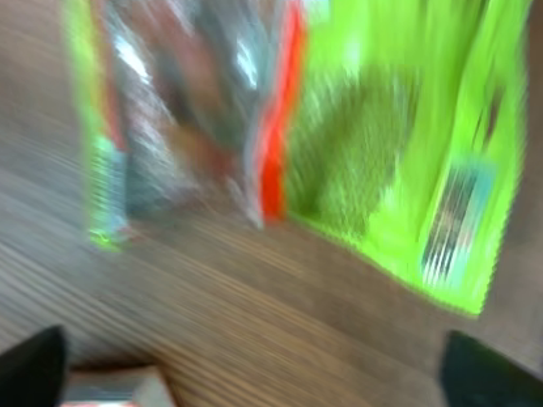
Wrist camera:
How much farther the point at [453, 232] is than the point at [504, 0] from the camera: 2.4 cm.
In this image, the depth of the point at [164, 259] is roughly 19.2 cm.
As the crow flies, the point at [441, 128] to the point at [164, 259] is 12.7 cm.
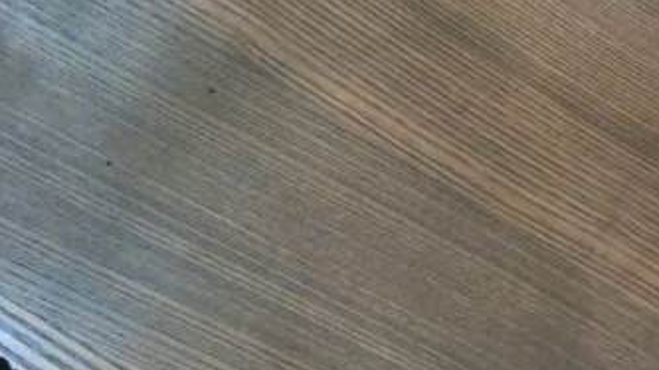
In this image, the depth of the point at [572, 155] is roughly 25.2 cm.
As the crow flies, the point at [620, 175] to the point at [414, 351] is 10.8 cm.
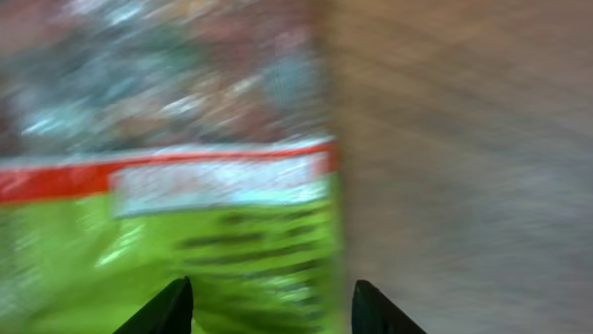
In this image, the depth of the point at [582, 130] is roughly 11.1 cm.
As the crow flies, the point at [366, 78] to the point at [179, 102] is 5.3 cm.
